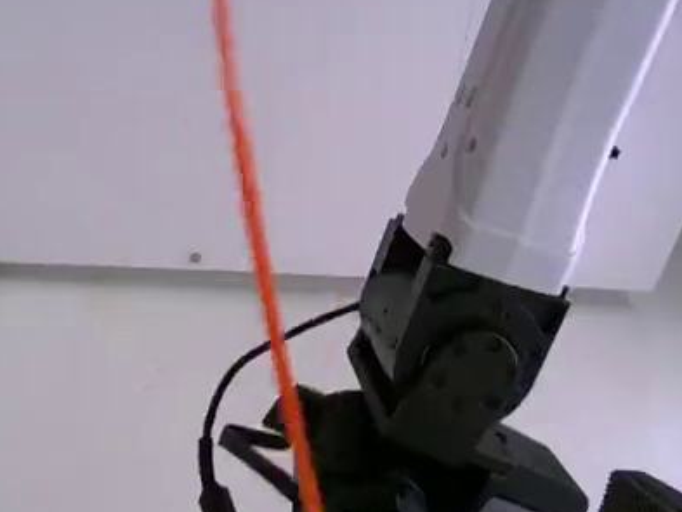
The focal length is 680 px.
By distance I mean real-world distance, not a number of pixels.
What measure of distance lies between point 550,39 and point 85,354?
0.706 meters

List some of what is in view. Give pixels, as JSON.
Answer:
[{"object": "tie", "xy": [261, 262]}]

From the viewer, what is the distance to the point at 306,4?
76.0 centimetres

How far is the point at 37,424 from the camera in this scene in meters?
0.702

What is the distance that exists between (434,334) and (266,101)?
605mm

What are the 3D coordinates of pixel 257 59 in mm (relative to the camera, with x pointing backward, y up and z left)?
(-785, 227, 97)

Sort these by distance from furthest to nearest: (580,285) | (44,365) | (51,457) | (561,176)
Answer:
(580,285) → (44,365) → (51,457) → (561,176)

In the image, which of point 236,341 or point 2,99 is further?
point 236,341

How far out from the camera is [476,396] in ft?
0.871

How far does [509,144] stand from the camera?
0.248 metres

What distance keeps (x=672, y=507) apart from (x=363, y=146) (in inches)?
31.55

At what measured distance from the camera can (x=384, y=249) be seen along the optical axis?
1.011 ft

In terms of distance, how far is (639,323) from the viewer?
41.39 inches

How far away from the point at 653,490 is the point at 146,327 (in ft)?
2.727

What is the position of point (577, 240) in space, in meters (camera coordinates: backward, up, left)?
(-0.258, 0.006, -0.086)

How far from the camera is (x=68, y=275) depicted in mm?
917

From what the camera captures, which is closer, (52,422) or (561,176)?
(561,176)

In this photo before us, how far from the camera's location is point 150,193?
0.860 m
